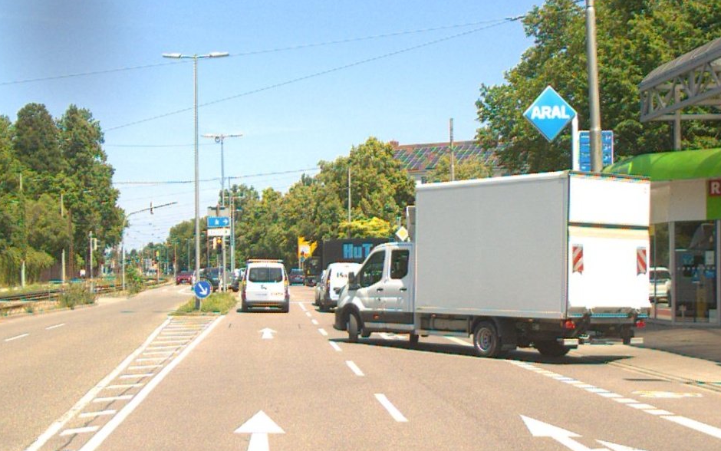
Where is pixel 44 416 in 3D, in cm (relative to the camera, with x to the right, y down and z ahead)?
(-343, 197, 1320)

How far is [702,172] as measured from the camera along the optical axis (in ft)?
94.1

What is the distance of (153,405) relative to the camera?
14212 mm

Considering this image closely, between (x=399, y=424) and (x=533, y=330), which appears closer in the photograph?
(x=399, y=424)

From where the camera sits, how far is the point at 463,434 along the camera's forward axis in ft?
39.8

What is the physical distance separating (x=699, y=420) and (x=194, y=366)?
8912 mm

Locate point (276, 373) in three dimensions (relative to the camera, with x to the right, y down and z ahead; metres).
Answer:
(-1.31, 2.19, 19.19)

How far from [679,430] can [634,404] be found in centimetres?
240

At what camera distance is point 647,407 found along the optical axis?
588 inches

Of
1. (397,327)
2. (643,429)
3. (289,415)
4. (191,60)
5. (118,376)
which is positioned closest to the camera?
(643,429)

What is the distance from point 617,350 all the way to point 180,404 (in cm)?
1313

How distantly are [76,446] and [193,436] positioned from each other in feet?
4.19

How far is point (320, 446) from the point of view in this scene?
11.2 meters

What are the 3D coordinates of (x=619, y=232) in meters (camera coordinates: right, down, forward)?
(4.76, 0.12, 23.16)

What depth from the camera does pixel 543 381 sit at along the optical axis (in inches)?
732

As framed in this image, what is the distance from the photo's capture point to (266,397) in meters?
15.4

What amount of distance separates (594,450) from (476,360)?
12.0 m

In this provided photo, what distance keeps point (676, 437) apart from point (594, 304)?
10489mm

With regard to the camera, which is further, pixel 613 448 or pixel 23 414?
pixel 23 414

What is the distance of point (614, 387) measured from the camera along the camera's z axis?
58.0 ft

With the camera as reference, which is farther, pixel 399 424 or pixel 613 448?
pixel 399 424

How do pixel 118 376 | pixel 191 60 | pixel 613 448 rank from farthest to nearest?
pixel 191 60
pixel 118 376
pixel 613 448

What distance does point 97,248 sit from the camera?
66159 mm
